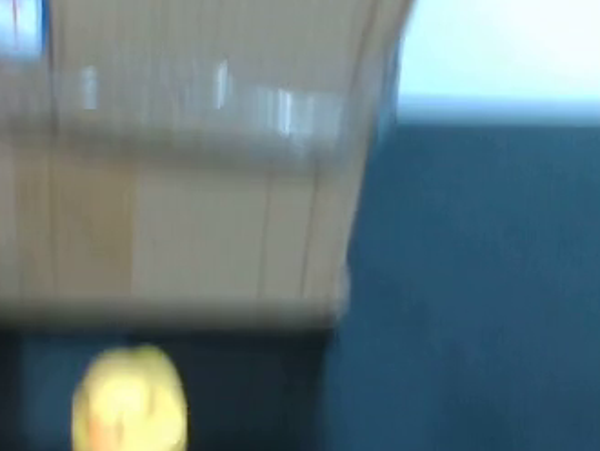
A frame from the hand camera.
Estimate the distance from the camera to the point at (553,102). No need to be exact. 0.74 m.
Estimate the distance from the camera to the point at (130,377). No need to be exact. 0.43 m.
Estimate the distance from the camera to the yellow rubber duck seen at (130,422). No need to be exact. 0.42 m.
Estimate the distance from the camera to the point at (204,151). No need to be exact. 0.46 m.
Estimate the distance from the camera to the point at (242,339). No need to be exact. 0.51 m.
